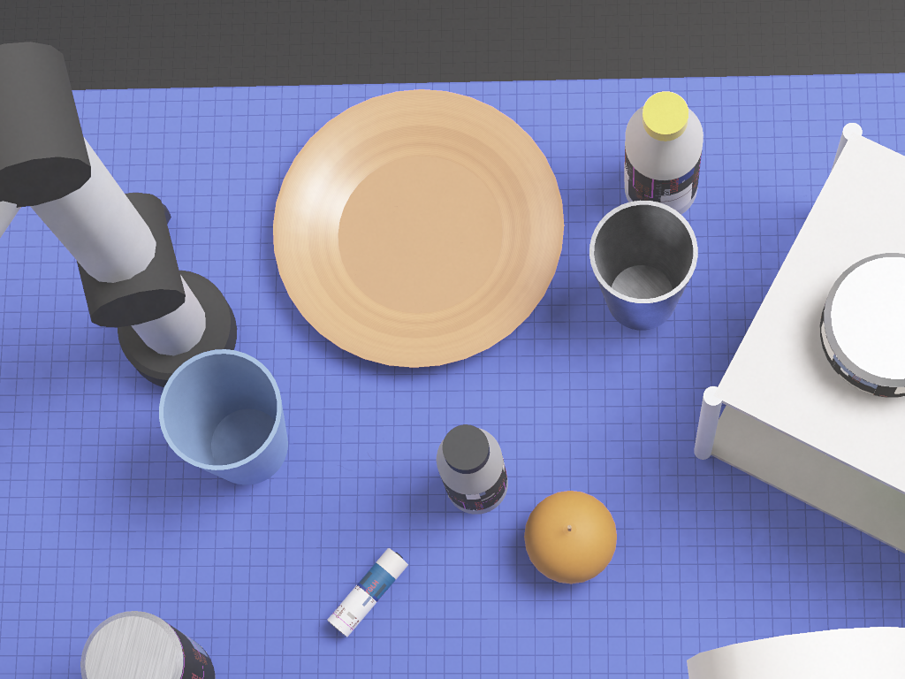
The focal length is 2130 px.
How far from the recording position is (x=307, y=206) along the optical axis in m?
1.530

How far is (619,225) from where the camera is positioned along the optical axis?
143.8 cm

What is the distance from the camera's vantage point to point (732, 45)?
2.272m

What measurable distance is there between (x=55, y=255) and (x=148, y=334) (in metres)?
0.152

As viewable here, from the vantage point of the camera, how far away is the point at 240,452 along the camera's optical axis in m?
1.496

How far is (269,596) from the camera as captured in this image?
147.1 cm

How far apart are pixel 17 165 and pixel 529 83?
1.832 feet

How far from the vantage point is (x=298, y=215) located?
1.526 metres

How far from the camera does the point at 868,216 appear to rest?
134.4cm

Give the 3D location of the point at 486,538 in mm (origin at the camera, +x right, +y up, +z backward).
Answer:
(24, -138, -1471)

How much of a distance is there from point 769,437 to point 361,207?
0.335 meters

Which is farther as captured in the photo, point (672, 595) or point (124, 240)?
point (672, 595)

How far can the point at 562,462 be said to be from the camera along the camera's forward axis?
1481mm

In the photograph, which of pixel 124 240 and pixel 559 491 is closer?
pixel 124 240

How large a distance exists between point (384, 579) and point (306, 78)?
37.92 inches

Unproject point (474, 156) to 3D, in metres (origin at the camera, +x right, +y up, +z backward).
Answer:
(0.016, 0.132, -1.537)

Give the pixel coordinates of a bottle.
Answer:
(472,469)

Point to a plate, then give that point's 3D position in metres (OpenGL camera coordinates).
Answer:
(418,228), at (-0.024, 0.080, -1.530)

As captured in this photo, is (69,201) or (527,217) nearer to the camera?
(69,201)
